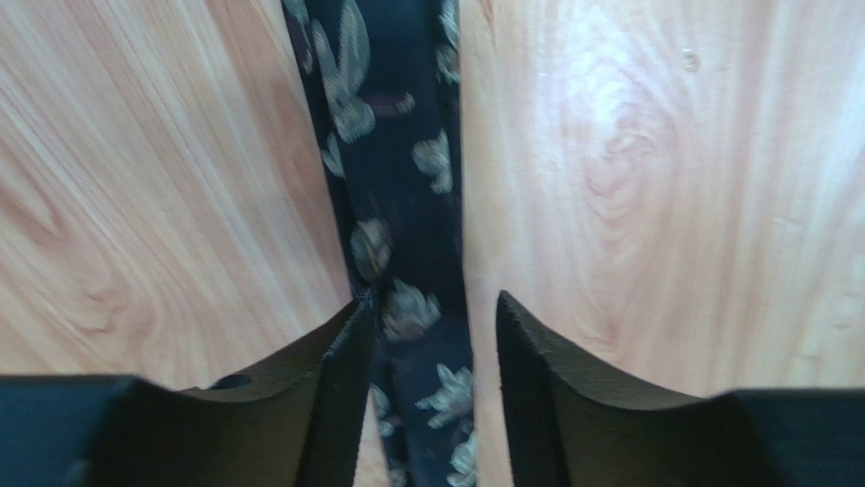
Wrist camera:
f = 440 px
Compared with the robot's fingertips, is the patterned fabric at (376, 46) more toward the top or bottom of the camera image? top
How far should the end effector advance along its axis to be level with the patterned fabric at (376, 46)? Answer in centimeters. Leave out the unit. 3
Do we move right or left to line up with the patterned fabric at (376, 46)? left
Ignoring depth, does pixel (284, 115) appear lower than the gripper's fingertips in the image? no
